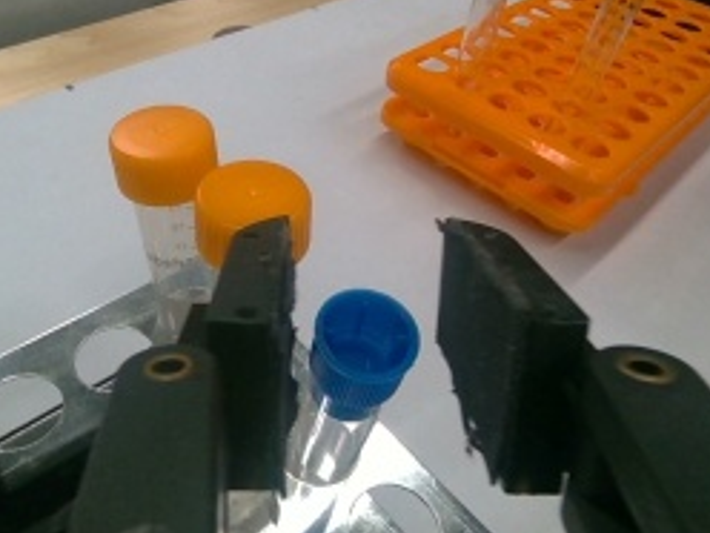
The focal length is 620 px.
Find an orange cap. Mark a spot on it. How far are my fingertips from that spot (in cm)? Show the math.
Where the fingertips would meet: pixel (358, 271), depth ≈ 11.2 cm
Orange cap: pixel (161, 138), depth ≈ 11.9 cm
Ahead = object depth - fingertip depth = 11.9 - 11.2 = 0.7 cm
Right of the fingertips ≈ -3.7 cm
Down from the fingertips ≈ -2.5 cm
Total distance = √(ahead² + right² + down²) = √(0.7² + (-3.7)² + (-2.5)²) = 4.5 cm
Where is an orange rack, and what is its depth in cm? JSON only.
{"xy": [553, 147], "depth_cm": 27.3}
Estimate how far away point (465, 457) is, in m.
0.217
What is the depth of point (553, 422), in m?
0.079
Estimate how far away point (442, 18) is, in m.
0.472
